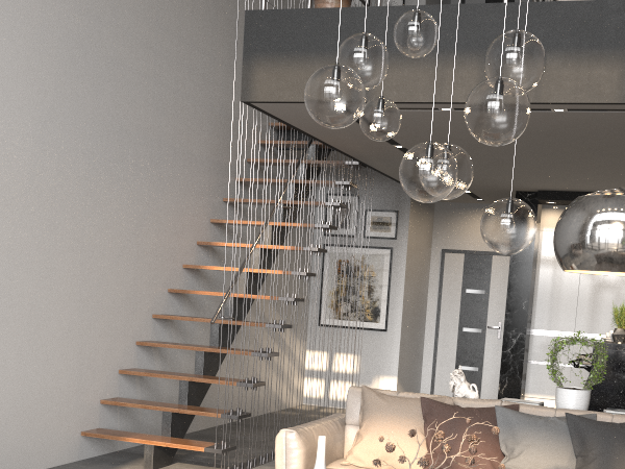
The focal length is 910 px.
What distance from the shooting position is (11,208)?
20.2ft

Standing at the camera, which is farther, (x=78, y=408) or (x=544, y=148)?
(x=544, y=148)

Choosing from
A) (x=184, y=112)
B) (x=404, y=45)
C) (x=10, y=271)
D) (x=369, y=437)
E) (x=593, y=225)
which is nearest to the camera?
(x=593, y=225)

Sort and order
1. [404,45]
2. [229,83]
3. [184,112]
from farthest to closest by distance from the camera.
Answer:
[229,83]
[184,112]
[404,45]

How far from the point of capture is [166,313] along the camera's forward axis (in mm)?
7996

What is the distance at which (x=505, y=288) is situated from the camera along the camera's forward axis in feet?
37.8

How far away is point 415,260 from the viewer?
440 inches

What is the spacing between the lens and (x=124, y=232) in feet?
24.2

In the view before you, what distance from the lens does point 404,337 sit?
10.9 metres

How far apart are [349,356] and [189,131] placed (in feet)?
12.5

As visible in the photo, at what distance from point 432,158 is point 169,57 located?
479 centimetres

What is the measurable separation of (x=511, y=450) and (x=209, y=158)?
15.4ft

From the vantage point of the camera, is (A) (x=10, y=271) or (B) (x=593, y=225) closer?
(B) (x=593, y=225)

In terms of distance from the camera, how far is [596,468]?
15.4 feet

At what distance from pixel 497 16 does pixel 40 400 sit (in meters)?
3.98

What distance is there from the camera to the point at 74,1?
6.80 metres

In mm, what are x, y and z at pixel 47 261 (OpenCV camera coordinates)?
(-1831, 197, 6490)

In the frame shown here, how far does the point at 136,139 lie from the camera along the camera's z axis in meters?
7.55

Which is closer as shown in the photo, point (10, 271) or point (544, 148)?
point (10, 271)

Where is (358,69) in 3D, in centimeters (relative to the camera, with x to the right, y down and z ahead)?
(19, -64, 382)

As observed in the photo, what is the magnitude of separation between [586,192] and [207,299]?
420 centimetres

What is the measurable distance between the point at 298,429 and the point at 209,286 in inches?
152

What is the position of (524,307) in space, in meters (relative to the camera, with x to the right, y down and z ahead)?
(2.35, 0.80, 10.06)
